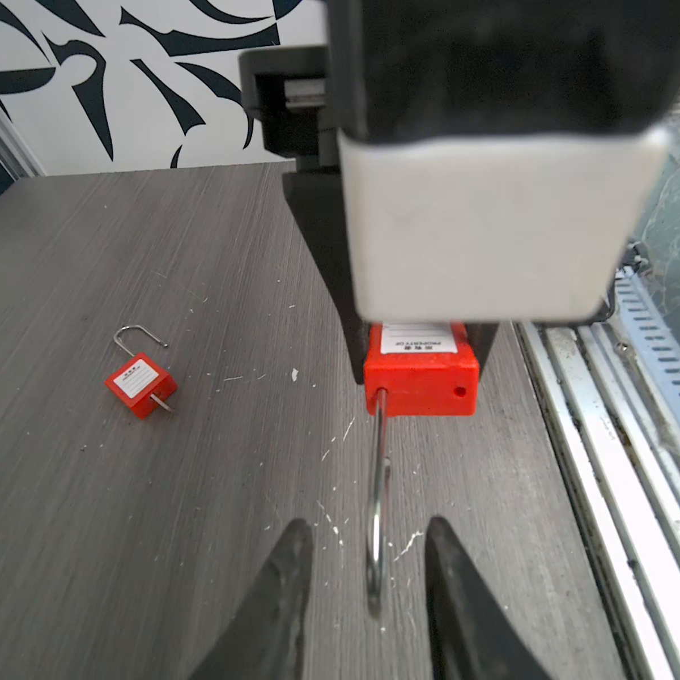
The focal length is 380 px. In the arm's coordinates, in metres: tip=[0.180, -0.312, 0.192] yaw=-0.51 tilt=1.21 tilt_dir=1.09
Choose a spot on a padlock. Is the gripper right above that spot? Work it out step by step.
Padlock: at (141, 383)
Where the gripper would land: (392, 633)
Error right in the picture ≈ -0.204 m
Error up in the picture ≈ 0.162 m
Picture right, in the arm's axes = (cos(yaw), sin(yaw)) = (cos(-0.51), sin(-0.51)) = (0.873, -0.488)
Picture up, in the arm's axes = (-sin(yaw), cos(yaw)) = (0.488, 0.873)
Move = error right × picture right + error up × picture up = -0.204 × (0.873, -0.488) + 0.162 × (0.488, 0.873) = (-0.099, 0.241) m
Target = tip + move = (0.180, -0.312) + (-0.099, 0.241) = (0.081, -0.071) m
Length of the move = √((-0.099)² + 0.241²) = 0.261 m
Lined up (within 0.02 m)? 0.261 ≥ 0.02, so no
